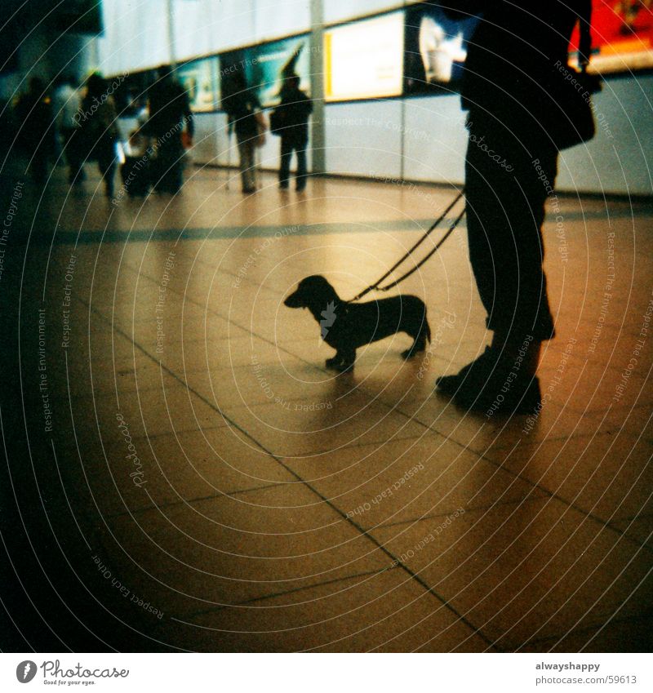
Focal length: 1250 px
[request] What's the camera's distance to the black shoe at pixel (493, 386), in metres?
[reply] Measured from the camera, the black shoe at pixel (493, 386) is 3.612 m away.
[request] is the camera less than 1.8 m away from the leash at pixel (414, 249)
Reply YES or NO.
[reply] NO
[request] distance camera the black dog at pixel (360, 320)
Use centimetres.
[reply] The black dog at pixel (360, 320) sits 352.5 cm from the camera.
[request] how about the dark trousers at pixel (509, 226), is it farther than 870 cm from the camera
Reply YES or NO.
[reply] NO
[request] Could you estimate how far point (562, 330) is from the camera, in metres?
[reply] The z-distance from the camera to point (562, 330) is 3.590 m.
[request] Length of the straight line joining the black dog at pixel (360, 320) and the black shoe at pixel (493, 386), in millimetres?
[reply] A string stretched from the black dog at pixel (360, 320) to the black shoe at pixel (493, 386) would measure 439 mm.
